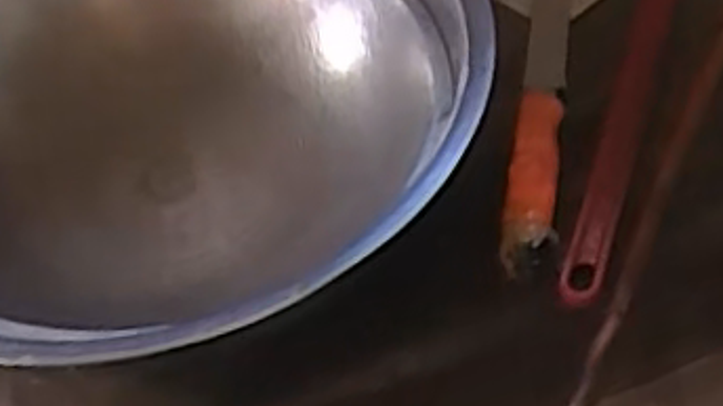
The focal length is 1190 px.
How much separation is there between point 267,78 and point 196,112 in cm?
4.4

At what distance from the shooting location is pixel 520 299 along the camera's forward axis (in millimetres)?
568

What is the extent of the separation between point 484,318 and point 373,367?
0.058m

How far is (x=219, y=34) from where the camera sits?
68.7cm

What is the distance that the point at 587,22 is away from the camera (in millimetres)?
691

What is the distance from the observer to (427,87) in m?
0.605

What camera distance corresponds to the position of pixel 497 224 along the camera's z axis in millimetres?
592

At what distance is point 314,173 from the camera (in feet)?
2.077

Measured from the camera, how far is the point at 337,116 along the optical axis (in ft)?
2.127

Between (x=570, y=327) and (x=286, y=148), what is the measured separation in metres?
0.189

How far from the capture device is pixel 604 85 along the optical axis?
0.662m

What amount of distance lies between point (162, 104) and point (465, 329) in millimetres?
227

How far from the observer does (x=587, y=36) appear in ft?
2.246

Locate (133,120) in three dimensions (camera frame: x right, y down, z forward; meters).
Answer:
(-0.124, -0.045, 0.677)

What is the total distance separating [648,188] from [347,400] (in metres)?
0.183

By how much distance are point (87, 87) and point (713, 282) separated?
35.6cm

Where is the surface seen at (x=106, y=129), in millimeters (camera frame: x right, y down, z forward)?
(-138, -40, 674)

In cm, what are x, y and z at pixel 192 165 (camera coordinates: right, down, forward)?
(-9.0, -2.0, 66.0)
